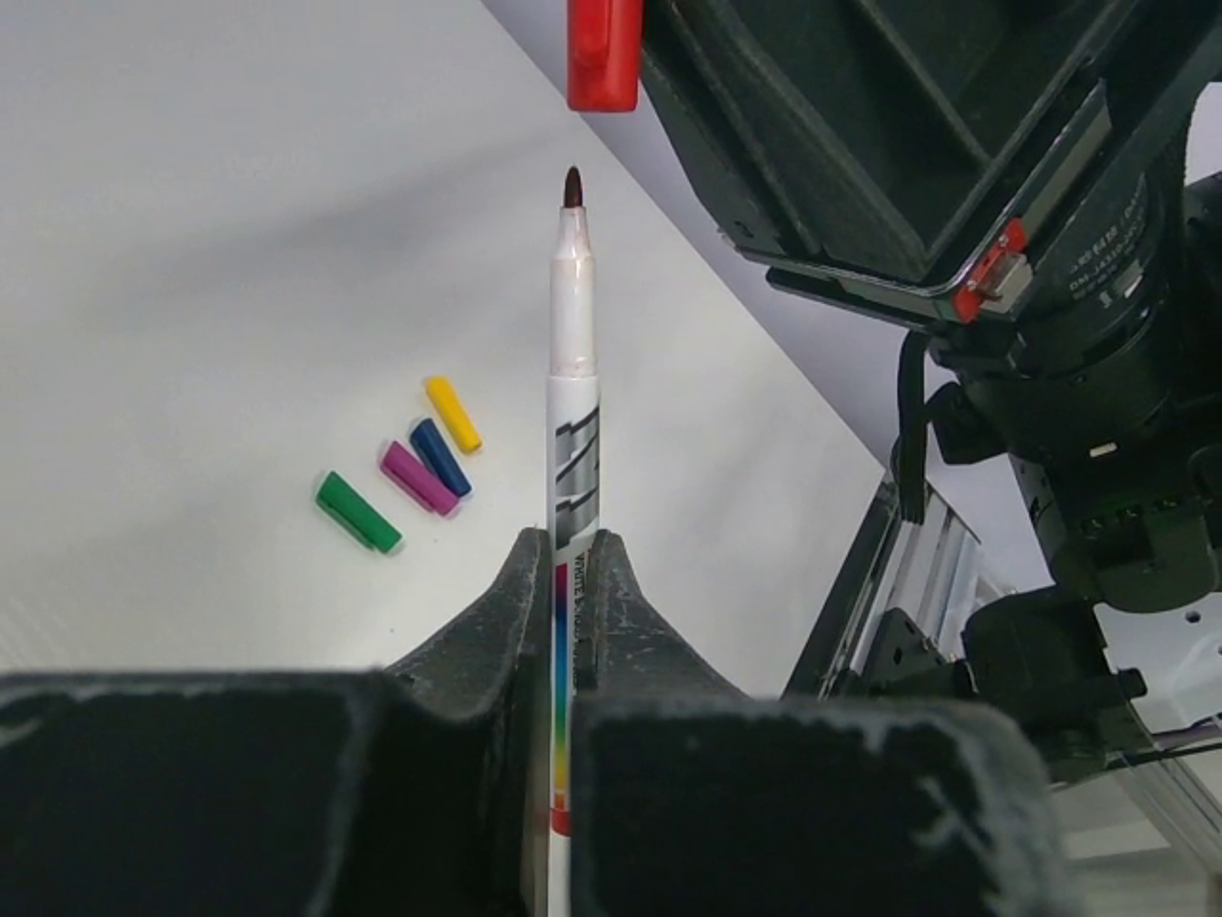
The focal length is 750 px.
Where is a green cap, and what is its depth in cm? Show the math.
Pixel: (337, 497)
Opposite edges: (322, 484), (392, 550)
Span in pixels = sqrt((392 - 322)^2 + (550 - 484)^2) = 96 px
Actual span ≈ 4.0 cm
Distance = focal length * actual span / span in pixels = 750 * 4.0 / 96 = 31.2 cm
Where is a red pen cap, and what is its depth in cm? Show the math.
Pixel: (604, 27)
Opposite edges: (569, 56), (640, 56)
Span in pixels = 640 - 569 = 71 px
Actual span ≈ 1.0 cm
Distance = focal length * actual span / span in pixels = 750 * 1.0 / 71 = 10.6 cm
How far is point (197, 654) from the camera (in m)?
0.26
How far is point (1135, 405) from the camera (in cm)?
20.5
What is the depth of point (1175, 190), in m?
0.17
